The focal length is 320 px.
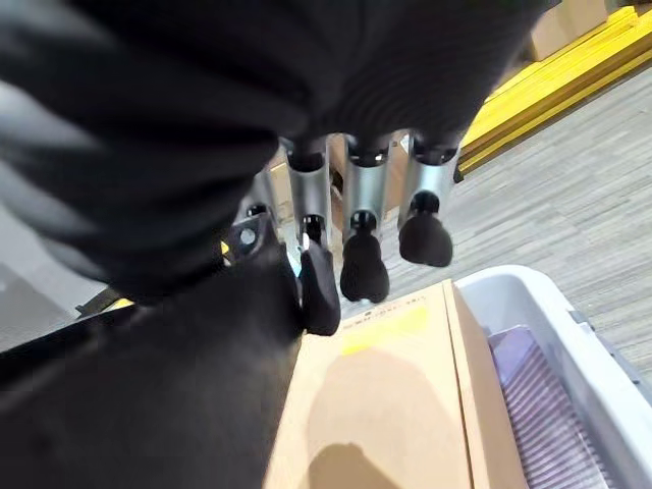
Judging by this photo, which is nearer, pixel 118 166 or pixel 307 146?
pixel 118 166

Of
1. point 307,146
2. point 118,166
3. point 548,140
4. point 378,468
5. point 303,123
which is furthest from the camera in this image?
point 548,140

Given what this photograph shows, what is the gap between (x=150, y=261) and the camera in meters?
0.06

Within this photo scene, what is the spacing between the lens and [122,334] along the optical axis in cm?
5.9

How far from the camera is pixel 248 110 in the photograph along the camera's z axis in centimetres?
5.5

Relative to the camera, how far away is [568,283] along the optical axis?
2.605 ft

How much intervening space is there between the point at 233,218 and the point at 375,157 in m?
0.06

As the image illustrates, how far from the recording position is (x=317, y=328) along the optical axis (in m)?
0.12

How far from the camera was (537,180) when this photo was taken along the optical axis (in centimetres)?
114.3

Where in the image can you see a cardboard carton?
(406, 409)

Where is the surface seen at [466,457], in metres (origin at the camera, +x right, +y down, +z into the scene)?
(0.092, 0.117, 0.192)

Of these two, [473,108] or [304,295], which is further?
[304,295]

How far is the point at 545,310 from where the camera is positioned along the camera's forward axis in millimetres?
278

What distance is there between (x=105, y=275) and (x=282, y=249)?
0.199 feet

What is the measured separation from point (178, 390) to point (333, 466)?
8.77 inches

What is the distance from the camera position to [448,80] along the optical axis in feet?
0.23

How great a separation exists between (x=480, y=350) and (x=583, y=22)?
62.59 inches

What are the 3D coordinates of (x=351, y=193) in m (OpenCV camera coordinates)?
(0.015, -0.024, 0.119)
